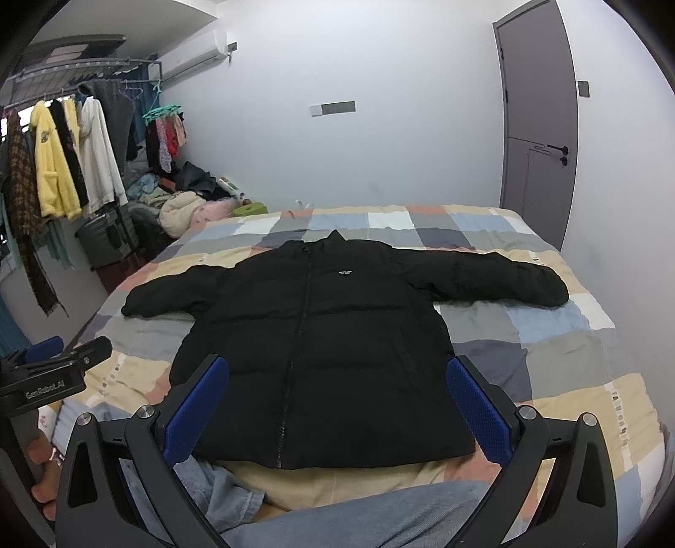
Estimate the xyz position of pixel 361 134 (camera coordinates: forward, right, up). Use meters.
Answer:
(1.836, 0.210, 1.185)

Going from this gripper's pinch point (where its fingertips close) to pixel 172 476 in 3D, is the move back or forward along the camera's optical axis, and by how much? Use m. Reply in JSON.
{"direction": "back", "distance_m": 0.086}

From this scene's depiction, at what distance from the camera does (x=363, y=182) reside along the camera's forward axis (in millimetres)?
2068

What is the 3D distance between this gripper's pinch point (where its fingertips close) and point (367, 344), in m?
0.364

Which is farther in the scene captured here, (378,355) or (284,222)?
(284,222)

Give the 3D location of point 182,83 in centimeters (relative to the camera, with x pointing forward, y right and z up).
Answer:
(159.7, -146.6, 189.6)

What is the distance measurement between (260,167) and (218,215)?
562mm

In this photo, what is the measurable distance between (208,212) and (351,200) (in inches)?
47.88

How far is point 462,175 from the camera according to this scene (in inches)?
74.50

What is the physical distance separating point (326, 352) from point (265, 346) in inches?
5.04

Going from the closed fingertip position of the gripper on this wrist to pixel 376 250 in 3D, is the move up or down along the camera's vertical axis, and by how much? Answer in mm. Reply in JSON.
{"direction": "up", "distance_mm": 130}

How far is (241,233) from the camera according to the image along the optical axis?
114.1cm

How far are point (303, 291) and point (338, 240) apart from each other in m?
0.258

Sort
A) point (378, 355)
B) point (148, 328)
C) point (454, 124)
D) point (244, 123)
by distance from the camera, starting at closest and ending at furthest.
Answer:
point (378, 355) < point (148, 328) < point (454, 124) < point (244, 123)

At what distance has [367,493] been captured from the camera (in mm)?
281

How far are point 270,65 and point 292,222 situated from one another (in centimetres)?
159.4

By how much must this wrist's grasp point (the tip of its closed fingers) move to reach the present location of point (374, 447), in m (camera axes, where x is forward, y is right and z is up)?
(0.177, 0.054, -0.195)

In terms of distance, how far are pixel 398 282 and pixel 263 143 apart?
76.22 inches

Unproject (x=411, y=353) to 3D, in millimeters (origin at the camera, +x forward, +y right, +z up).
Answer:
(458, 143, -134)

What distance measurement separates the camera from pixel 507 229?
2.892 ft

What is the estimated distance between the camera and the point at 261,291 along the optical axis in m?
0.673

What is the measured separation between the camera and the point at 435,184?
6.500 ft

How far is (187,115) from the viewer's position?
178.8 centimetres

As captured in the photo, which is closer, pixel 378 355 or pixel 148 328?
pixel 378 355

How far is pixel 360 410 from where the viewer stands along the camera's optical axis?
1.168ft

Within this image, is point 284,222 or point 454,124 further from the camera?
point 454,124

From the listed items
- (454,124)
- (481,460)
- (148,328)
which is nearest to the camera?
(481,460)
